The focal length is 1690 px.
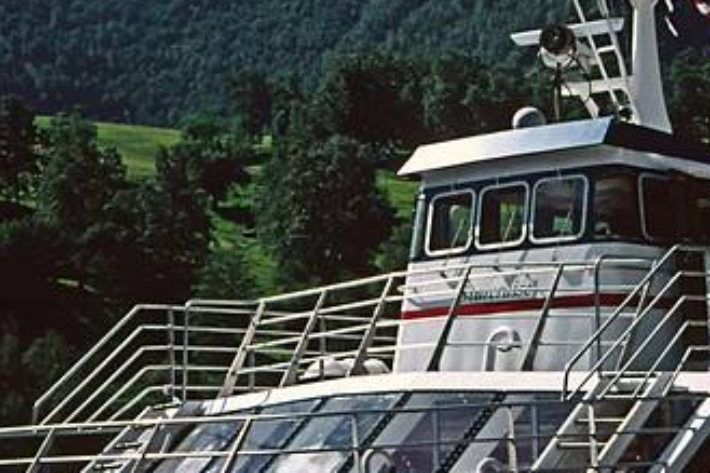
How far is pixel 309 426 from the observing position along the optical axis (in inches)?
651

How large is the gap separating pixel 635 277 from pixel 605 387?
3.03 meters

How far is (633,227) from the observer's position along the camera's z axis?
686 inches

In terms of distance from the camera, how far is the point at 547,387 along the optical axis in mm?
15375

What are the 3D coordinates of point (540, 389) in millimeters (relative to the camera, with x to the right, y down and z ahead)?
(1696, 1403, 15389)

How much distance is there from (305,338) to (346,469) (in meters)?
3.44

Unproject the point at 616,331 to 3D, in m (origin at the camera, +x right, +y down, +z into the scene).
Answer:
(2.62, 0.96, 16.84)

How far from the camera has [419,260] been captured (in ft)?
62.6

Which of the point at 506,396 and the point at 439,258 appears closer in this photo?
the point at 506,396

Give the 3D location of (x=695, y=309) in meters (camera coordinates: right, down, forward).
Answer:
(3.73, 0.81, 18.28)

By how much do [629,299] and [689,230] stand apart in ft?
10.3

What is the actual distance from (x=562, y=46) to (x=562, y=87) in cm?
93

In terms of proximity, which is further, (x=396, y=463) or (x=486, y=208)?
(x=486, y=208)

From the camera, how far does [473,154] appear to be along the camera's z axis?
18291 millimetres

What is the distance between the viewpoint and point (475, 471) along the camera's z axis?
14935 millimetres

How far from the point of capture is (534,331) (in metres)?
17.0

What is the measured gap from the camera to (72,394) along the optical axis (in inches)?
707

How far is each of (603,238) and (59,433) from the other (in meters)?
6.24

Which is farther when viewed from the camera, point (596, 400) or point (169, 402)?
point (169, 402)

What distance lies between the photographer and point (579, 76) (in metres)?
21.4

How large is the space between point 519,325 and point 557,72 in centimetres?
510
